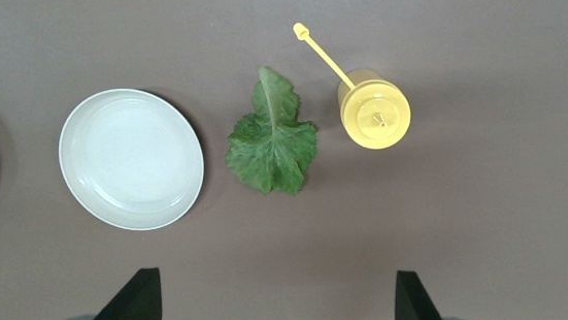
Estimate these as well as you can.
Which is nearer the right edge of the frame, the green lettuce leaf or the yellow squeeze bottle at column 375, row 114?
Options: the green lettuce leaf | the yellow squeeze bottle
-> the yellow squeeze bottle
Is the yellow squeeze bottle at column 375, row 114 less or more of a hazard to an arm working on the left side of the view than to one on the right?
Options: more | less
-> less
